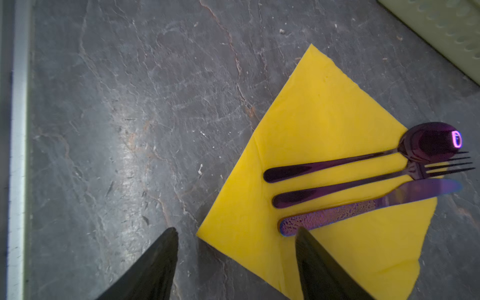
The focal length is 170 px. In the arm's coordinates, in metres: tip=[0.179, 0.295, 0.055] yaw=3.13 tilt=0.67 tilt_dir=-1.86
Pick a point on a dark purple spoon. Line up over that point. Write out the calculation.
Dark purple spoon: pixel (430, 142)
Where the gripper would land: (222, 219)
Error right in the image ~ 0.209 m
Error up in the image ~ 0.063 m
Image right, in the arm's axes = (cos(yaw), sin(yaw)) = (cos(3.13), sin(3.13)) = (-1.000, 0.012)
Image up, in the arm's axes = (-sin(yaw), cos(yaw)) = (-0.012, -1.000)
Move = error right * image right + error up * image up = 0.209 * (-1.000, 0.012) + 0.063 * (-0.012, -1.000) = (-0.210, -0.060) m
Goal = tip + move = (0.179, 0.295) + (-0.210, -0.060) = (-0.031, 0.235) m
Distance to move = sqrt((-0.210)**2 + (-0.060)**2) = 0.218 m
Already lined up (within 0.02 m)? 0.218 >= 0.02, so no
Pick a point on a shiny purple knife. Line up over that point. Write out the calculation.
Shiny purple knife: pixel (414, 191)
Where the gripper would land: (222, 219)
Error right in the image ~ 0.201 m
Error up in the image ~ 0.017 m
Image right, in the arm's axes = (cos(yaw), sin(yaw)) = (cos(3.13), sin(3.13)) = (-1.000, 0.012)
Image up, in the arm's axes = (-sin(yaw), cos(yaw)) = (-0.012, -1.000)
Move = error right * image right + error up * image up = 0.201 * (-1.000, 0.012) + 0.017 * (-0.012, -1.000) = (-0.201, -0.015) m
Goal = tip + move = (0.179, 0.295) + (-0.201, -0.015) = (-0.022, 0.280) m
Distance to move = sqrt((-0.201)**2 + (-0.015)**2) = 0.202 m
Already lined up (within 0.02 m)? 0.202 >= 0.02, so no
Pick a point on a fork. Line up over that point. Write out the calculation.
Fork: pixel (415, 170)
Where the gripper would land: (222, 219)
Error right in the image ~ 0.208 m
Error up in the image ~ 0.037 m
Image right, in the arm's axes = (cos(yaw), sin(yaw)) = (cos(3.13), sin(3.13)) = (-1.000, 0.012)
Image up, in the arm's axes = (-sin(yaw), cos(yaw)) = (-0.012, -1.000)
Move = error right * image right + error up * image up = 0.208 * (-1.000, 0.012) + 0.037 * (-0.012, -1.000) = (-0.208, -0.035) m
Goal = tip + move = (0.179, 0.295) + (-0.208, -0.035) = (-0.029, 0.260) m
Distance to move = sqrt((-0.208)**2 + (-0.035)**2) = 0.211 m
Already lined up (within 0.02 m)? 0.211 >= 0.02, so no
